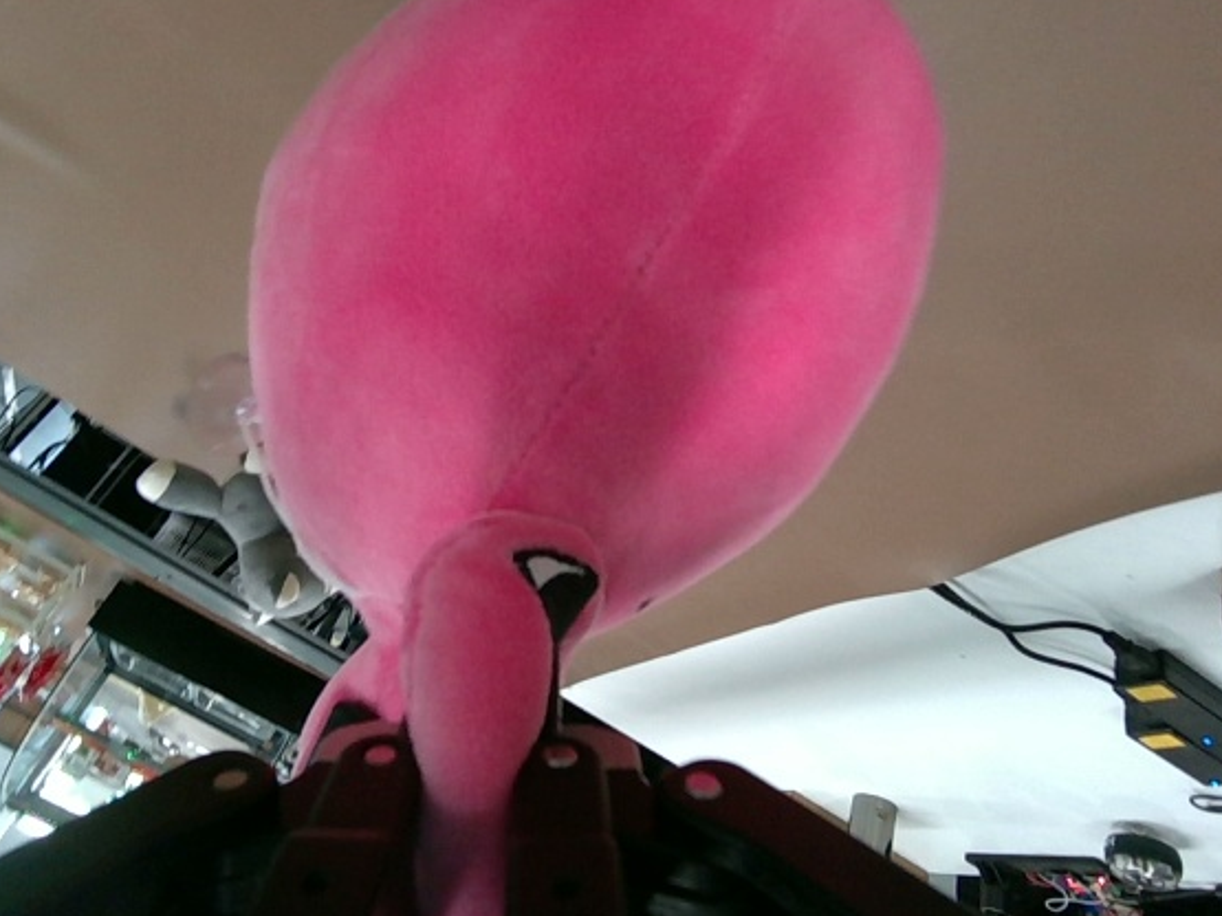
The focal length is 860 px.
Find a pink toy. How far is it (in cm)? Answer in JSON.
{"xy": [595, 232], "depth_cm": 17.4}
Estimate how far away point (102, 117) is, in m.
0.68
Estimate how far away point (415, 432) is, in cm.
16.7
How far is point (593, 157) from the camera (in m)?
0.18
